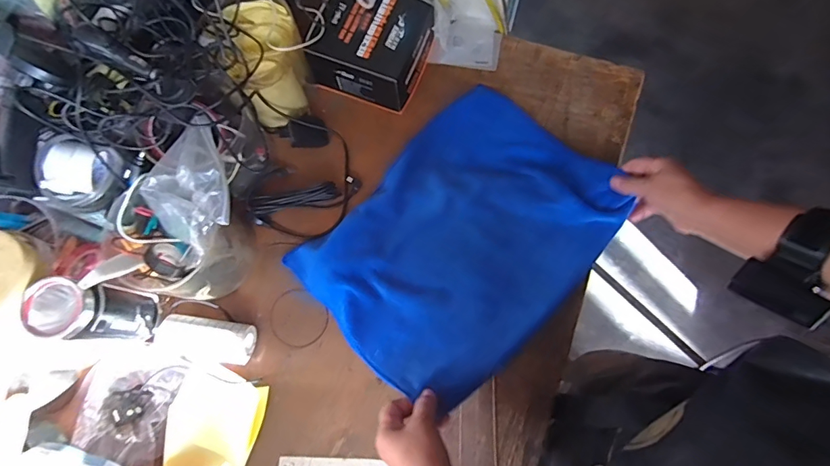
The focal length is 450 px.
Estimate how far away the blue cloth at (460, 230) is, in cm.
56.4
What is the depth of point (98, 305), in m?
0.462
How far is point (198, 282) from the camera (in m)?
0.483
